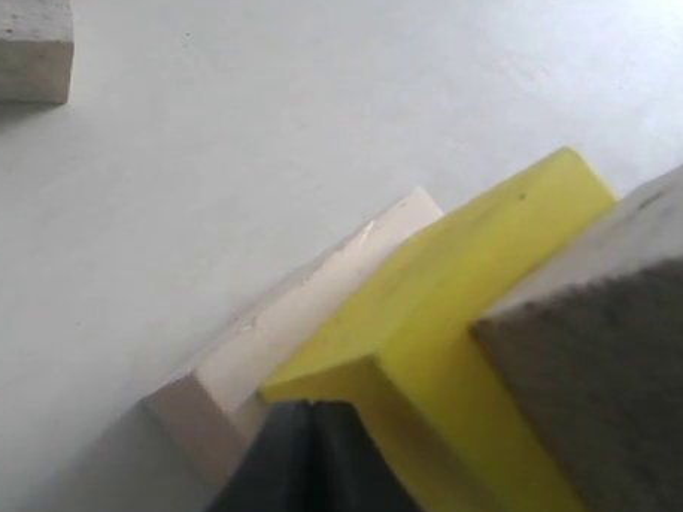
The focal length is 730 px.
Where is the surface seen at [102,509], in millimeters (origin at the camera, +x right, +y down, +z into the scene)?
(-71, 76, 217)

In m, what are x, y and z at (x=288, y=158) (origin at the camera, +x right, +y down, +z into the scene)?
(-0.020, -0.036, 0.274)

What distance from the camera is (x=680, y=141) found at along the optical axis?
356mm

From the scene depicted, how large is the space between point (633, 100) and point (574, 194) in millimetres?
242

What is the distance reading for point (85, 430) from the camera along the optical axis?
0.221m

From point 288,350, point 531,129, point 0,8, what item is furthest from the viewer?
point 531,129

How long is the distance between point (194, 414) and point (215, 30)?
157mm

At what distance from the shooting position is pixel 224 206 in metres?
0.259

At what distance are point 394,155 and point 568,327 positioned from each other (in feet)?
0.647

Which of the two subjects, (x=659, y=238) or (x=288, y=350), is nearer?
(x=659, y=238)

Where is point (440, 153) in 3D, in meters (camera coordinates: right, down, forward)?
(0.040, -0.042, 0.302)

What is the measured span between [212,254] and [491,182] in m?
0.124

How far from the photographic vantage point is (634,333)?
0.305ft

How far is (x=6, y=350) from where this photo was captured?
8.61 inches

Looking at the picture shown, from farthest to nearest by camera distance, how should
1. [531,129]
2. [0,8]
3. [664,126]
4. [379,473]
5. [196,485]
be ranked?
1. [664,126]
2. [531,129]
3. [196,485]
4. [0,8]
5. [379,473]

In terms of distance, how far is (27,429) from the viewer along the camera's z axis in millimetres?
215

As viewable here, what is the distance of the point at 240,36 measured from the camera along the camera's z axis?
0.918 feet

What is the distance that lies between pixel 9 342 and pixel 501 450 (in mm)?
163

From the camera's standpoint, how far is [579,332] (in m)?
0.101

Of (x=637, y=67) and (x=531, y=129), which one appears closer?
(x=531, y=129)

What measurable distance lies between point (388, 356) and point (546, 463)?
3.2 cm

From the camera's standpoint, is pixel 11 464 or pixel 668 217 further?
pixel 11 464

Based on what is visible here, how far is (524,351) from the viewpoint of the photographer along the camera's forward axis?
11.2cm
